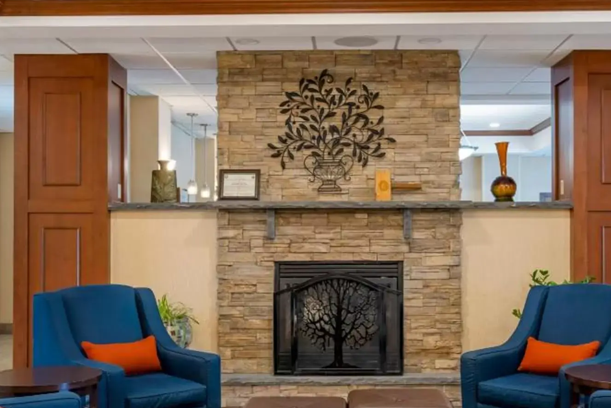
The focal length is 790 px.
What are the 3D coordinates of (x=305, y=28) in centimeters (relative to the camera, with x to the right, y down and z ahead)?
(1, -117, 541)

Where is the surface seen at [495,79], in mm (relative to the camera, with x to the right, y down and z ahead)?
(1737, -1123, 7218)

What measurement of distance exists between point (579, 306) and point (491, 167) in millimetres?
9402

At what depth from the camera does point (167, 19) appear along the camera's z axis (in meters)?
5.44

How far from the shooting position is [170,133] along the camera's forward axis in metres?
8.89

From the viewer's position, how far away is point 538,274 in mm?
6061

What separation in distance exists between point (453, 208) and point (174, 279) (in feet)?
7.44

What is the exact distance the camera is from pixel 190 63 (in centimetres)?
662

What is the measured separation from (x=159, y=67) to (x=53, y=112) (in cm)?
96

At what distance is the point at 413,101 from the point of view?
20.6ft

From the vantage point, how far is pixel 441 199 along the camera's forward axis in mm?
6231

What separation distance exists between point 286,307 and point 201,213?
3.32 ft

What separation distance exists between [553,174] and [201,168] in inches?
282

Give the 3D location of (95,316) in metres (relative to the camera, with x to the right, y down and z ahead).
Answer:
(-1.24, 0.67, 4.74)

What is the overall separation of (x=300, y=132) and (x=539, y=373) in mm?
2765

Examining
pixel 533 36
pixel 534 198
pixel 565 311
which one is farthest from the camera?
pixel 534 198

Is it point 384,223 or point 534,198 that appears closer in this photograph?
point 384,223

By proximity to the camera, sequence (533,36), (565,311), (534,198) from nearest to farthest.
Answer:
(565,311)
(533,36)
(534,198)

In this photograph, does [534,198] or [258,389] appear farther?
[534,198]

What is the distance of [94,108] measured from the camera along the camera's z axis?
6268 millimetres

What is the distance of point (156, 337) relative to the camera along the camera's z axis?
4825 mm

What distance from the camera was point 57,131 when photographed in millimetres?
6299
